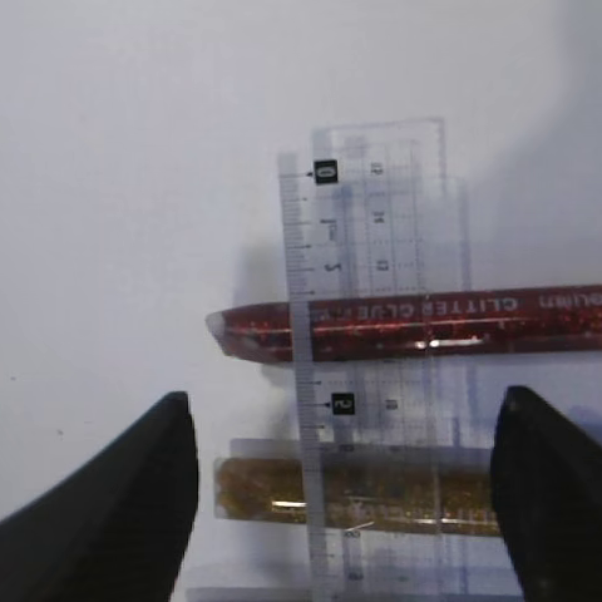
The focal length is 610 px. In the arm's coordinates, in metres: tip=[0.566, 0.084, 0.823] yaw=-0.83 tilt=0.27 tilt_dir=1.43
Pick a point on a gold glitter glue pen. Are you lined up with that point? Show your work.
Gold glitter glue pen: pixel (420, 497)
Going straight down, the gripper lands at: (353, 374)
Gap right in the image ≈ 0.015 m
Gap up in the image ≈ -0.028 m
Image right, in the arm's axes = (cos(yaw), sin(yaw)) = (cos(-0.83), sin(-0.83)) = (0.675, -0.738)
Image up, in the arm's axes = (-sin(yaw), cos(yaw)) = (0.738, 0.675)
Move = gap right × image right + gap up × image up = 0.015 × (0.675, -0.738) + (-0.028) × (0.738, 0.675) = (-0.011, -0.030) m
Target = tip + move = (0.566, 0.084) + (-0.011, -0.030) = (0.555, 0.054) m
Length of the move = √((-0.011)² + (-0.030)²) = 0.032 m
Lined up (within 0.02 m)? 0.032 ≥ 0.02, so no
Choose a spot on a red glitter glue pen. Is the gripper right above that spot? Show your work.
Red glitter glue pen: pixel (472, 320)
Going straight down, the gripper lands at: (353, 374)
Gap right in the image ≈ 0.026 m
Gap up in the image ≈ 0.013 m
Image right, in the arm's axes = (cos(yaw), sin(yaw)) = (cos(-0.83), sin(-0.83)) = (0.675, -0.738)
Image up, in the arm's axes = (-sin(yaw), cos(yaw)) = (0.738, 0.675)
Move = gap right × image right + gap up × image up = 0.026 × (0.675, -0.738) + 0.013 × (0.738, 0.675) = (0.027, -0.010) m
Target = tip + move = (0.566, 0.084) + (0.027, -0.010) = (0.593, 0.074) m
Length of the move = √(0.027² + (-0.010)²) = 0.029 m
Lined up (within 0.02 m)? 0.029 ≥ 0.02, so no
